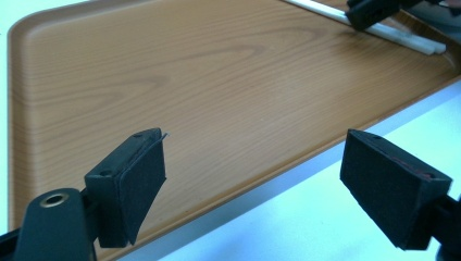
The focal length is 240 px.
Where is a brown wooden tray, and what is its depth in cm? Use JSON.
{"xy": [253, 77], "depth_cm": 21.0}
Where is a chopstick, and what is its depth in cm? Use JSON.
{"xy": [416, 42], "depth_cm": 23.4}
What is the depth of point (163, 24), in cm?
25.2
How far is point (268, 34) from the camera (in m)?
0.246
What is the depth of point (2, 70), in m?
0.209
